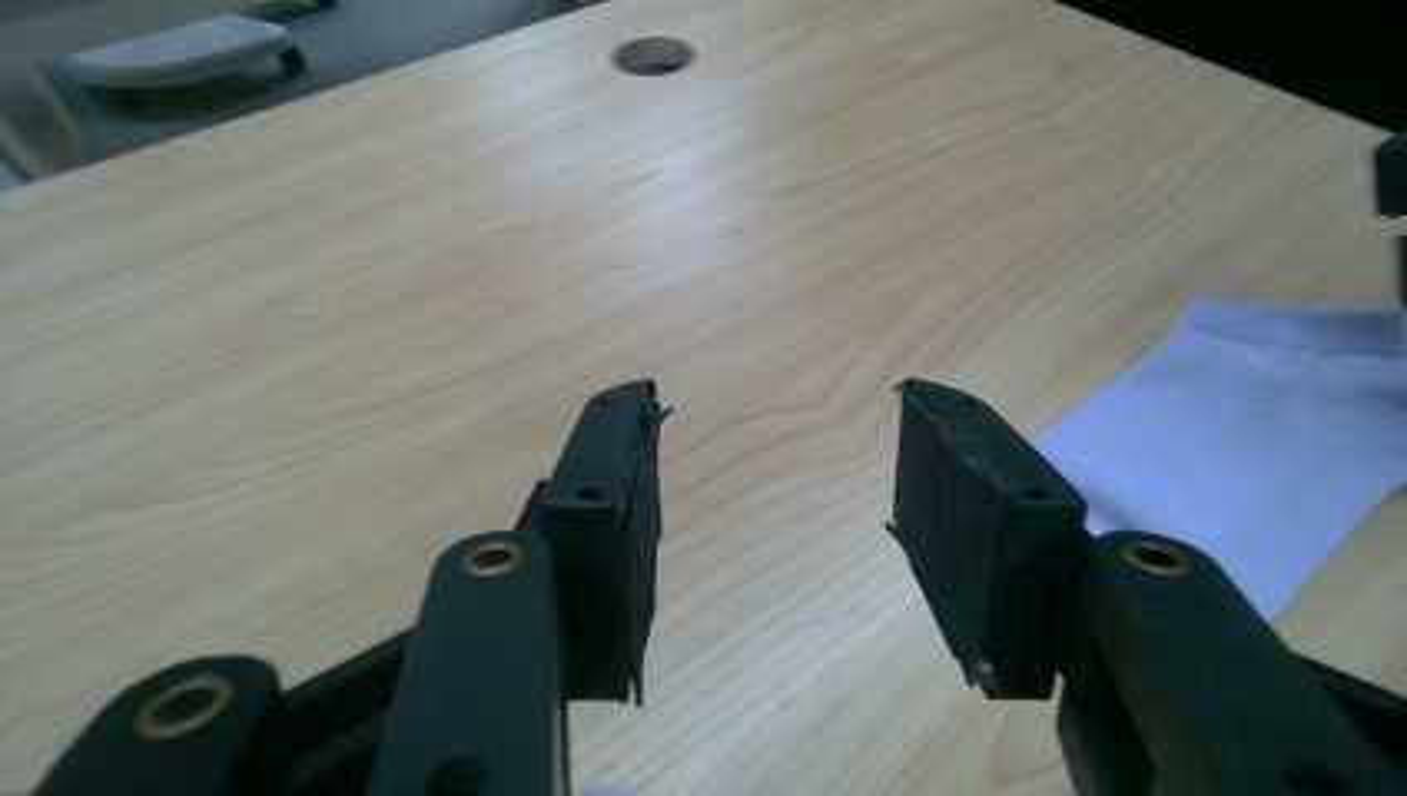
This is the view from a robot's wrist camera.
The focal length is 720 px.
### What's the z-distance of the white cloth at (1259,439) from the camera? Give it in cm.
about 24.8 cm

